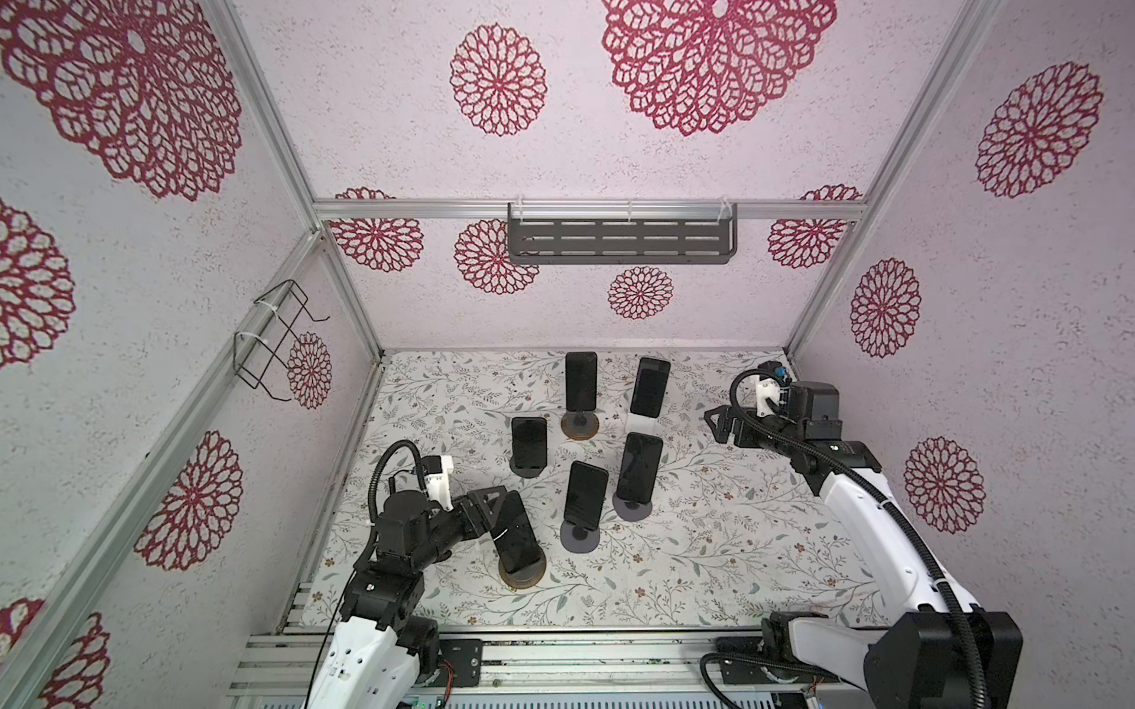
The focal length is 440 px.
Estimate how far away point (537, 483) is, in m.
0.985
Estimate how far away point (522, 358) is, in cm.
122.6
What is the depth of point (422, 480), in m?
0.679
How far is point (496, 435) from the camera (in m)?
1.062
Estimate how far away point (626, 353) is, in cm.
124.1
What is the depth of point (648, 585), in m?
0.841
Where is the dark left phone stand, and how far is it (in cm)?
(522, 466), 96.1 cm
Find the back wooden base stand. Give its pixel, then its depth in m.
(577, 425), 1.074 m
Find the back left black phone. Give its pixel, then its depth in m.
(580, 366), 0.964 m
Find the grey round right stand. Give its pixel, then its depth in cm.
(629, 510), 93.7 cm
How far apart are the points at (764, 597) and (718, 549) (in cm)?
11.3
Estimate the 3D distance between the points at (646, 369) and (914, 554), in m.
0.806
